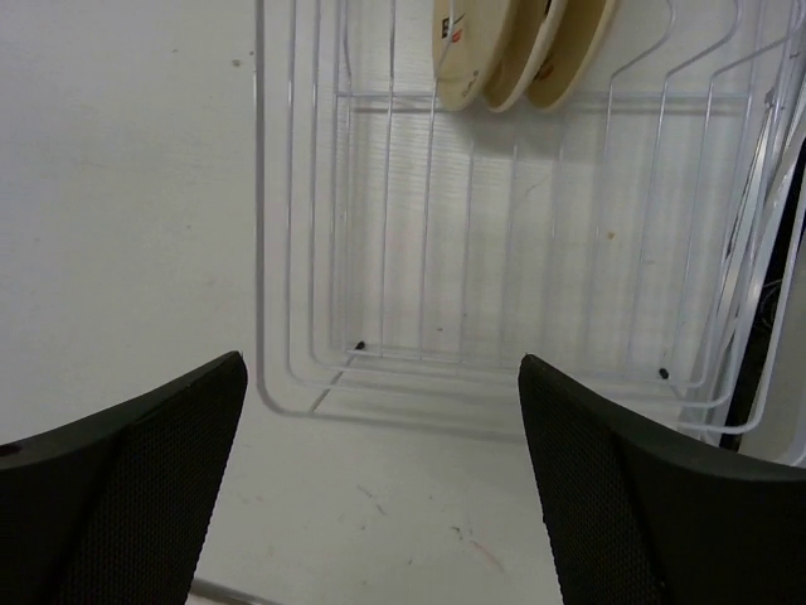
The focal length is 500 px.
How far must I push the gripper forward so the fingertips line up with the top plate @ 482,22? -> 22.1 cm
how far left or right do the fingers have to go to be in line with the top plate @ 482,22 -> 5.0 cm to the right
Lateral offset direction of the dish rack @ 595,236 relative to the TCP: left or right? -> right
Suppose you drive the end effector forward by 13 cm. Would you still come up short of the dish rack @ 595,236? -> yes
